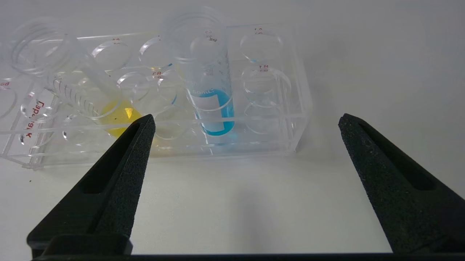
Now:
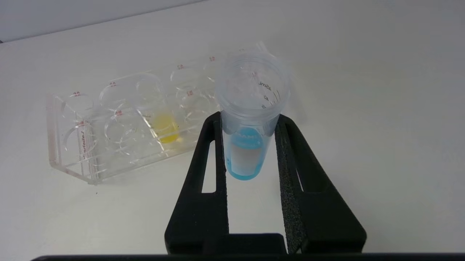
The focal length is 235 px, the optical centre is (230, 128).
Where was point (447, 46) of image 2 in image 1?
out of view
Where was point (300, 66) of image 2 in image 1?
[356, 76]
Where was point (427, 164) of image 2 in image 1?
out of view
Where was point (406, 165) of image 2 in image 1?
out of view
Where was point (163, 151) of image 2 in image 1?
hidden
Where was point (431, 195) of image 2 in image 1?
out of view
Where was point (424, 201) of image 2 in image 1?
out of view
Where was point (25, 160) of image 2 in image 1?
out of view
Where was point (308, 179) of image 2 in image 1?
on the gripper
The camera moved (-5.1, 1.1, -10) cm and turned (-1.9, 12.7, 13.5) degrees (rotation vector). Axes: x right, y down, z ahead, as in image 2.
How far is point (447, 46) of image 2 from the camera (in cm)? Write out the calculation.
Same point in image 1: out of view, so can't triangulate
Depth by eye: about 40.2 cm
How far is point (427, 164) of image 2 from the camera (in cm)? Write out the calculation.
Same point in image 1: out of view, so can't triangulate
Depth by eye: about 31.0 cm
